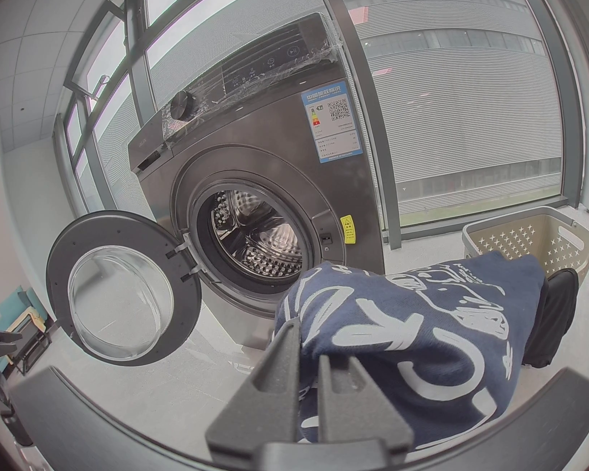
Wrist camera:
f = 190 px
I need to know: is the point at [373, 124] over 170 cm from the camera?
No
What's the spatial distance between the point at [315, 257] and the point at [203, 204]?
28.1 cm
does the camera sit more than 10 cm from the point at [302, 60]
Yes
